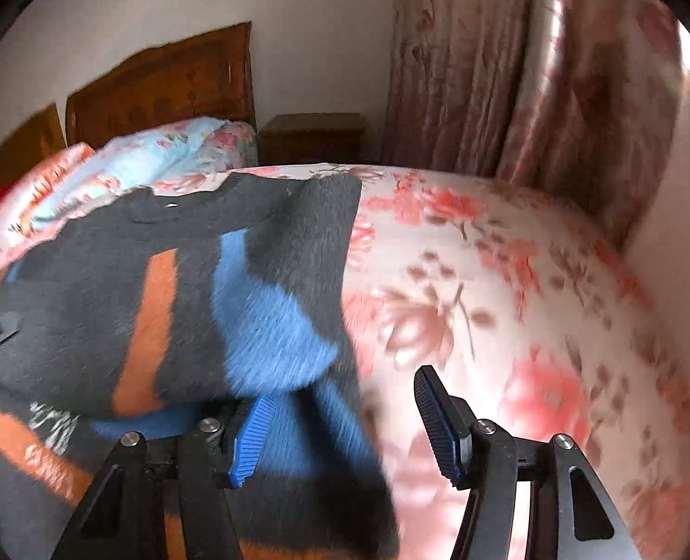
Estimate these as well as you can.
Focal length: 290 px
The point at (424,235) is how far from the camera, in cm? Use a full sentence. Along the camera's viewing axis, the point at (424,235) is 23.8 cm out.
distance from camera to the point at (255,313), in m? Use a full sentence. The depth of the point at (255,313) is 0.125 m.
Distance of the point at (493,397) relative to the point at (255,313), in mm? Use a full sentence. Measured point to point, the point at (255,313) and the point at (493,397) are 136 mm apart.
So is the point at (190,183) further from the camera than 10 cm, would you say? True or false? true
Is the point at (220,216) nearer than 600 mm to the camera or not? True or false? true
